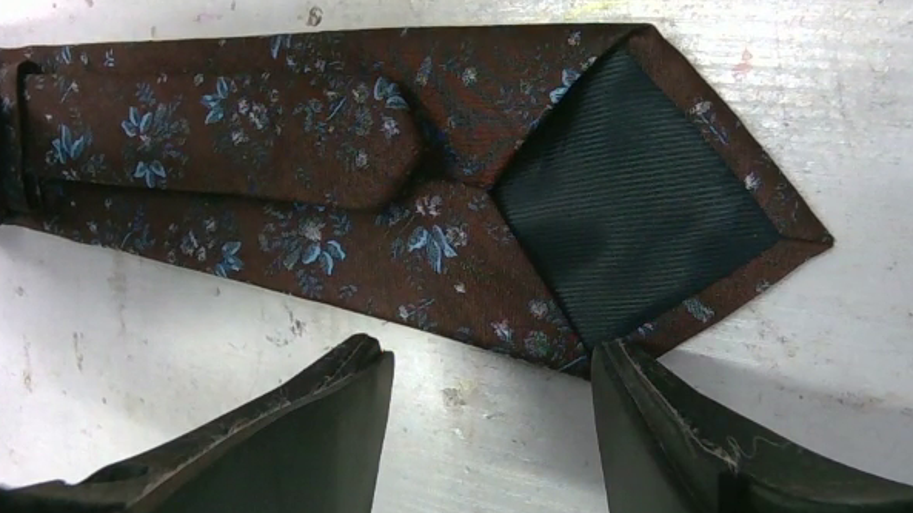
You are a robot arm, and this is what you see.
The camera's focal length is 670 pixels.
Q: Which way is the fabric near (504, 187) from the fingertips, left or right, and how far?
A: Right: 0.4cm.
Q: Along the approach axis only, how far from the fingertips to the fabric near (504, 187)?
A: Roughly 3.2cm.
